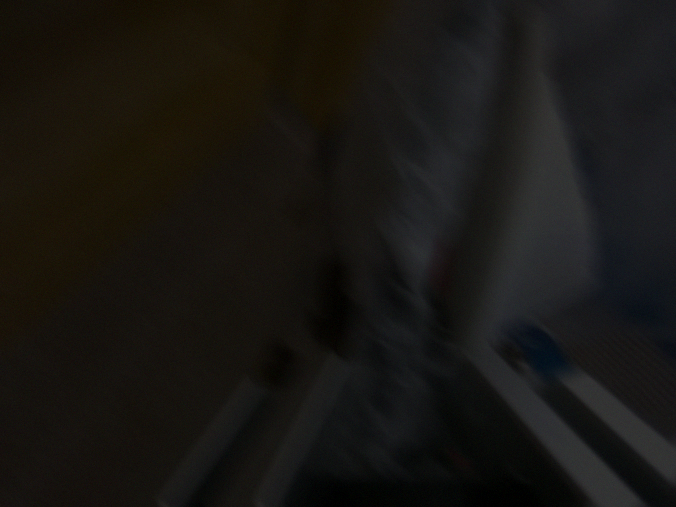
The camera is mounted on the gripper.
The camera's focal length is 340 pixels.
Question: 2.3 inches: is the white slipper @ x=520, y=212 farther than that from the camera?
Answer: yes

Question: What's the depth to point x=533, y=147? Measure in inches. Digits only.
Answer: 4.3

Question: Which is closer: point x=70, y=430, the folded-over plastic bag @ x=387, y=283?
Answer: folded-over plastic bag @ x=387, y=283

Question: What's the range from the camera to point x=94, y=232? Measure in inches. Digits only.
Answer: 16.5

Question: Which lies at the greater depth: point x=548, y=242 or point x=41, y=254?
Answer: point x=41, y=254

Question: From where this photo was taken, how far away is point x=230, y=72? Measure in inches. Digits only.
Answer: 22.1

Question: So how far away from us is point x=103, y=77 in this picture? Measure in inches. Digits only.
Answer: 18.5

